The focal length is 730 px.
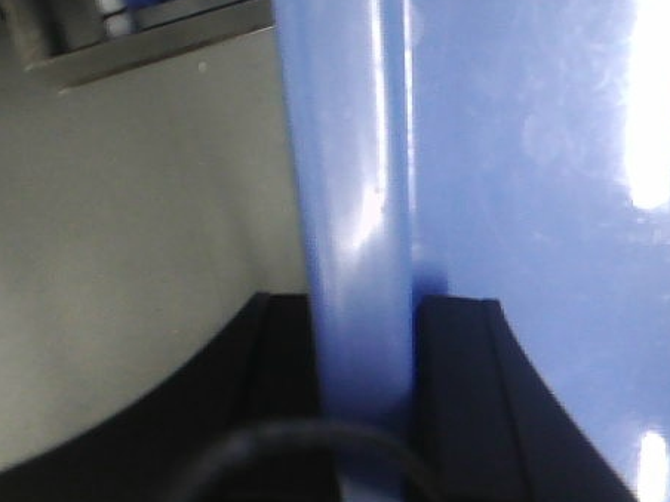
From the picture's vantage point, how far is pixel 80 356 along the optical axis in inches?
37.90

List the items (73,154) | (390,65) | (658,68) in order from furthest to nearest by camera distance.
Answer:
(73,154)
(658,68)
(390,65)

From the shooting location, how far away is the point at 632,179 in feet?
0.436

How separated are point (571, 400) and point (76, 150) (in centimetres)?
89.2

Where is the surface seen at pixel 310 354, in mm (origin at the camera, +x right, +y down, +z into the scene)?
(-3, 13, 97)

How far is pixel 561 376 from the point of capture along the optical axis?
15.3 centimetres

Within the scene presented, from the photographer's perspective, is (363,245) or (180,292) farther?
(180,292)

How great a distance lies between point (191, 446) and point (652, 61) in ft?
0.330

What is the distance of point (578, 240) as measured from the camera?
13.6 cm

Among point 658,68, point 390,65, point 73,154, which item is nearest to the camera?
point 390,65

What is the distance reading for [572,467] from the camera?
75mm

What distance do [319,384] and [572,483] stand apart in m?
0.033

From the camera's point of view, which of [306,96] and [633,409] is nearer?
[306,96]

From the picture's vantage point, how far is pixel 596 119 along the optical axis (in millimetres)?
125

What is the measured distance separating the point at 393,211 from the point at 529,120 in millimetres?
46

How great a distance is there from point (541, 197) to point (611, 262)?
0.021 metres

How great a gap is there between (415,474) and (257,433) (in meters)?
0.018

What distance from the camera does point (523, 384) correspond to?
0.296ft

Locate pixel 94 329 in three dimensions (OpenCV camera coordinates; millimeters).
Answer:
(-308, 99, 962)

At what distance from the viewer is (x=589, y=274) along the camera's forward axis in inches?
5.51

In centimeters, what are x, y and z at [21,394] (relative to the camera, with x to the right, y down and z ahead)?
(-39.5, 18.0, 95.9)

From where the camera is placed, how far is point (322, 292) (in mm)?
92
